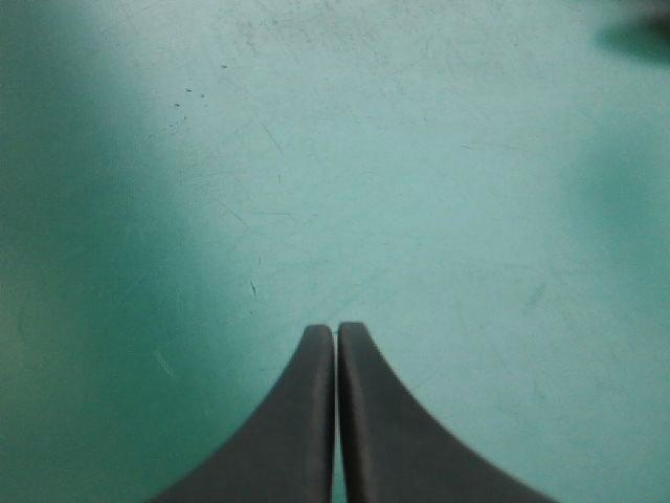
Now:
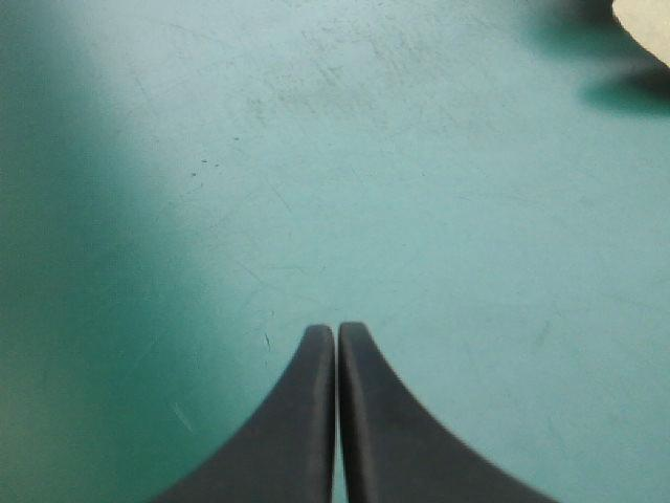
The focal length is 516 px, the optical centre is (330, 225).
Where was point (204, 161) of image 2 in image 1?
[189, 91]
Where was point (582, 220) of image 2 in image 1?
[587, 177]
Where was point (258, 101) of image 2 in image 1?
[249, 24]
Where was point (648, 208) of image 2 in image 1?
[657, 167]
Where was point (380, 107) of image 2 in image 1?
[382, 39]
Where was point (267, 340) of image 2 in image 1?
[253, 288]
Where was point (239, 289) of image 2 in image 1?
[224, 234]
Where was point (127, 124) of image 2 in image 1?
[104, 42]
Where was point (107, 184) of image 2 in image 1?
[83, 111]
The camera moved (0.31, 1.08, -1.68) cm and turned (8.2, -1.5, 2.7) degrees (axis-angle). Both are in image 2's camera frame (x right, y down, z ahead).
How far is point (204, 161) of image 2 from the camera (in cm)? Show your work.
Match in image 1: (189, 91)
Lens distortion: small
Without the rotation = (189, 91) rotated by (-8.2, 1.5, -2.7) degrees = (203, 174)
Disparity in y = 174 - 161 = 13 px
Pixels from centre = 174 - 225 = -51 px
Depth = (focal length · move down - pixels from centre · move ahead) / disparity = (516 · 1.08 - (-51) · (-1.68)) / 13 = (557.28 - 85.68) / 13 = 471.6 / 13 = 36.3 cm
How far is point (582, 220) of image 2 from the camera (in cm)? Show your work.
Match in image 1: (587, 177)
Lens distortion: small
Without the rotation = (587, 177) rotated by (-8.2, 1.5, -2.7) degrees = (602, 238)
Disparity in x = 602 - 582 = 20 px
Pixels from centre = 602 - 330 = 272 px
Depth = (focal length · move right - pixels from centre · move ahead) / disparity = (516 · 0.31 - 272 · (-1.68)) / 20 = (159.96 - (-456.96)) / 20 = 616.92 / 20 = 30.8 cm
